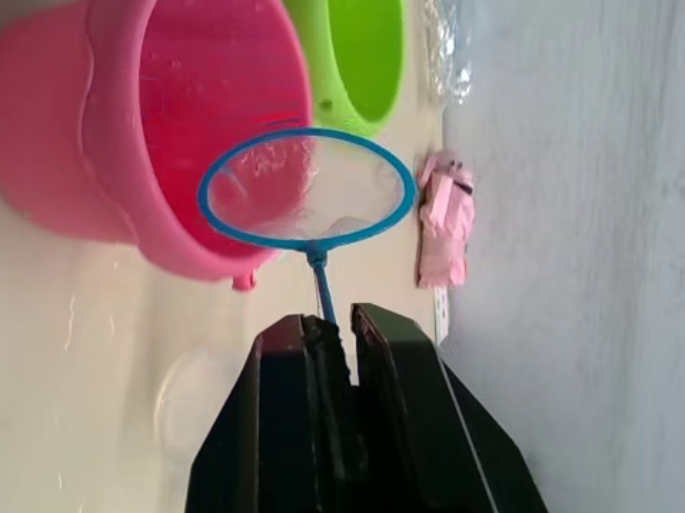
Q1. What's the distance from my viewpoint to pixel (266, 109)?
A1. 9.3 in

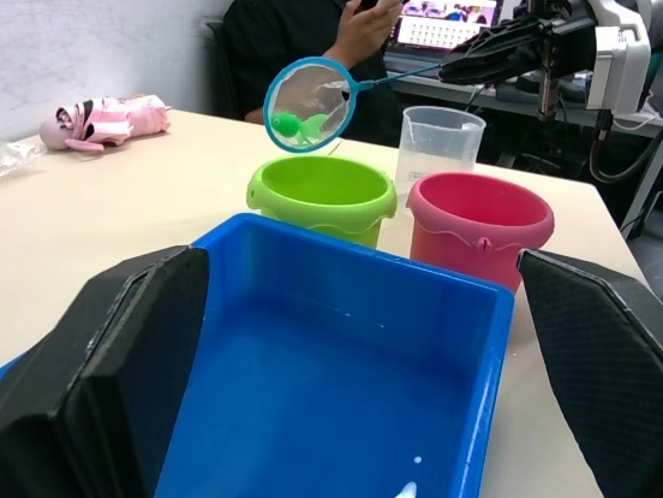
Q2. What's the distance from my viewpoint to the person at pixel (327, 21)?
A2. 41.8 in

